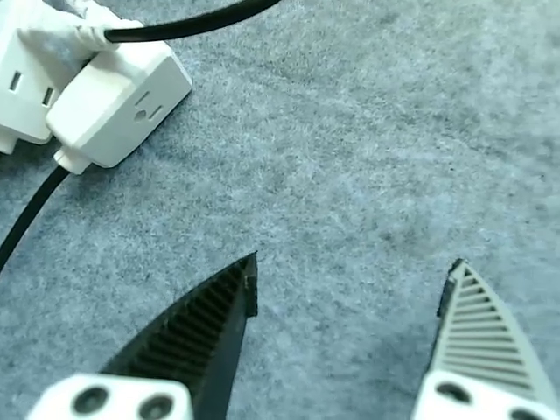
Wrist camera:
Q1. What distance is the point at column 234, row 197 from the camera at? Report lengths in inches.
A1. 5.9 in

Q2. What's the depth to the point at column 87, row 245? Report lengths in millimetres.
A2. 151 mm

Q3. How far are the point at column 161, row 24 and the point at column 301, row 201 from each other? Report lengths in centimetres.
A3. 7.3 cm

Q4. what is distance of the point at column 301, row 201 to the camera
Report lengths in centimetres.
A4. 14.6 cm

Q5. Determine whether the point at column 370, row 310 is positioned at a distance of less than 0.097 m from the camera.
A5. No

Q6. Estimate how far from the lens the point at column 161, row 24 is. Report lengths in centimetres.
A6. 11.6 cm

